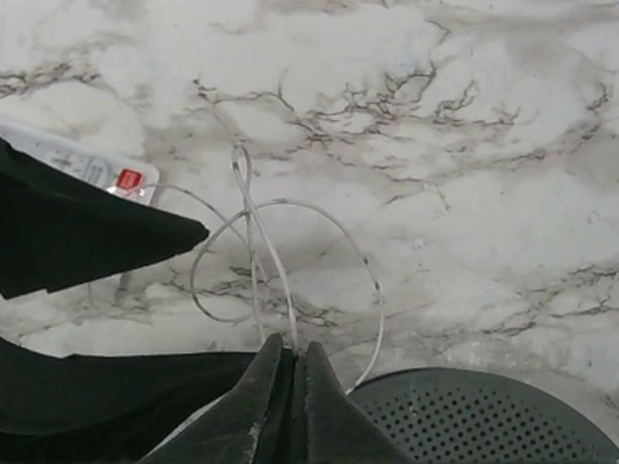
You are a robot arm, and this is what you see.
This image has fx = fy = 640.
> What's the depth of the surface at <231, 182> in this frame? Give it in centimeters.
Roughly 39.2 centimeters
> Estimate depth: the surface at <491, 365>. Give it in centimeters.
Roughly 35.7 centimeters
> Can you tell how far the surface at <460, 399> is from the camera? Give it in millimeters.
Roughly 291 millimeters
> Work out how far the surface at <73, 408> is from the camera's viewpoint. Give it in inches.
Roughly 6.1 inches
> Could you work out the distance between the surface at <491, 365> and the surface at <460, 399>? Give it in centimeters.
Roughly 7.4 centimeters
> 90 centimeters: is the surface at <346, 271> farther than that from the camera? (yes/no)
No
